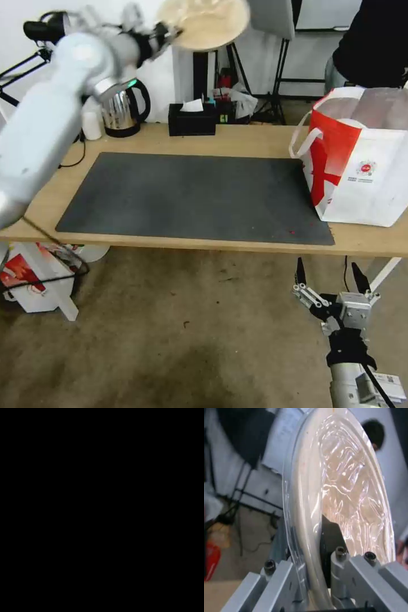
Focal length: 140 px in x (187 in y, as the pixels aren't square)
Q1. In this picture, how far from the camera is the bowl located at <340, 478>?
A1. Depth: 0.183 m.

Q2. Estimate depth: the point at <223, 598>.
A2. Its depth is about 0.480 m.

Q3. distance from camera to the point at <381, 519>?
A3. Approximately 0.201 m.

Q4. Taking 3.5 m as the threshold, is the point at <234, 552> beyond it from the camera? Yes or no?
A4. No.

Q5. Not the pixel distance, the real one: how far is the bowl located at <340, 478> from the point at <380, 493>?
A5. I get 0.068 m.

